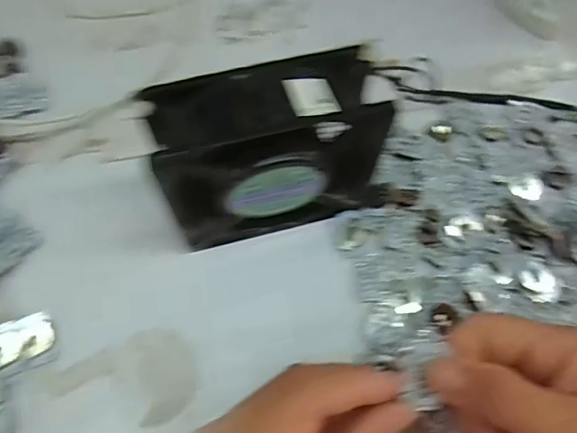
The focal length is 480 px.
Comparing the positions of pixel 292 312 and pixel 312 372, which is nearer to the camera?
pixel 312 372

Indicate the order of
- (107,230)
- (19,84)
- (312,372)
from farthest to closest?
(19,84) > (107,230) > (312,372)

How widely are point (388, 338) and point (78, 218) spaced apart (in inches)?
8.45

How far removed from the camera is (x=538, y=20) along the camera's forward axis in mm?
385

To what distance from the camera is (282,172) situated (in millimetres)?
248

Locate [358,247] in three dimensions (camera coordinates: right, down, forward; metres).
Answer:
(0.045, 0.020, 0.306)

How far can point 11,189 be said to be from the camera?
0.320m

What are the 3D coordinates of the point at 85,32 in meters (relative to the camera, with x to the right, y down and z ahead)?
(-0.163, -0.147, 0.382)

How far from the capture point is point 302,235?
313 millimetres

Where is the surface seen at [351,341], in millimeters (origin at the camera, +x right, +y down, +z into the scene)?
(38, 76, 289)

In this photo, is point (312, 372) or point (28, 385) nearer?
point (312, 372)

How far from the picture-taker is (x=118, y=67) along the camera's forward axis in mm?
370

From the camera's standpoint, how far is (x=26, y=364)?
0.275 metres

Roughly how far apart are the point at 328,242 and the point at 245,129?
4.47 inches

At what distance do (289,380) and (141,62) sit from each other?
0.283m

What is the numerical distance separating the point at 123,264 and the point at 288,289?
0.108m

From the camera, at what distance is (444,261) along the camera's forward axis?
305 millimetres

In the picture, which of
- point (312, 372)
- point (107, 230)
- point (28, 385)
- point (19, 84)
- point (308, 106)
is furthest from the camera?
point (19, 84)

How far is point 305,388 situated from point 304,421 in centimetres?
1.2

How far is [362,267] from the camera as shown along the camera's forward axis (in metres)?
0.302

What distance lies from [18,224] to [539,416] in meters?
0.311

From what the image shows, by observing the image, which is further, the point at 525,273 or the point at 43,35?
the point at 43,35

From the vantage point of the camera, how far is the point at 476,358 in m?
0.209
